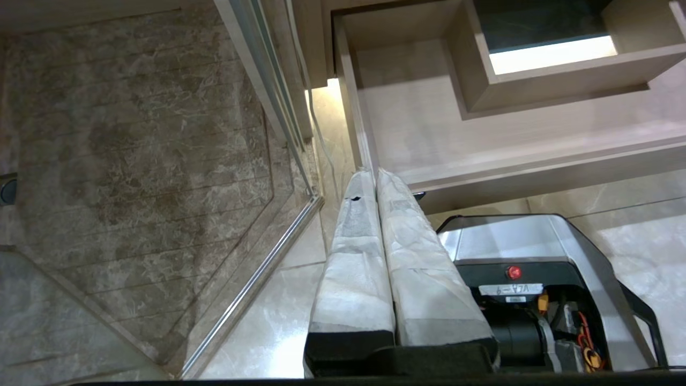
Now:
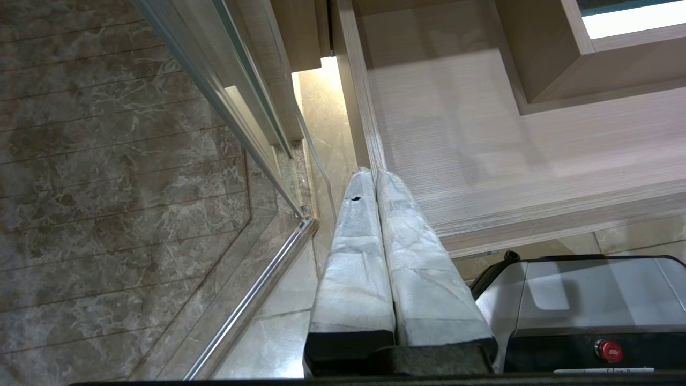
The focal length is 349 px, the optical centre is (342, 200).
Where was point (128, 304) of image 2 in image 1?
[184, 258]
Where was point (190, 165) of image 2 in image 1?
[227, 157]
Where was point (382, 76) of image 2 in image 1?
[369, 93]
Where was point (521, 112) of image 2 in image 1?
[462, 118]
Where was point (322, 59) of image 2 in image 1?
[328, 80]
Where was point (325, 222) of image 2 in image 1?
[329, 199]
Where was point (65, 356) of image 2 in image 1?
[138, 295]
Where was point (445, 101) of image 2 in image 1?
[412, 111]
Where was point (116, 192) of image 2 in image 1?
[171, 177]
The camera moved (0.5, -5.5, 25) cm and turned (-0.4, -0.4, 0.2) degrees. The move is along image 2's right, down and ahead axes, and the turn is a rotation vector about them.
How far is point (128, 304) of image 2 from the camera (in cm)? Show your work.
In image 1: (184, 258)
Lens distortion: small
Corrected for the turn = (184, 258) rotated by (0.4, 0.4, -0.2) degrees = (187, 256)
Parallax in x = 187 - 128 = 59 px
Pixels from centre = 187 - 342 = -155 px
Depth = (focal length * move right - pixels from centre * move ahead) / parallax = (349 * 0.5 - (-155) * 25) / 59 = (174.5 - (-3875)) / 59 = 4049.5 / 59 = 68.6 cm
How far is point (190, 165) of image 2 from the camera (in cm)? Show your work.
In image 1: (227, 157)
Lens distortion: small
Corrected for the turn = (227, 157) rotated by (0.4, 0.4, -0.2) degrees = (229, 155)
Parallax in x = 229 - 190 = 39 px
Pixels from centre = 229 - 342 = -113 px
Depth = (focal length * move right - pixels from centre * move ahead) / parallax = (349 * 0.5 - (-113) * 25) / 39 = (174.5 - (-2825)) / 39 = 2999.5 / 39 = 76.9 cm
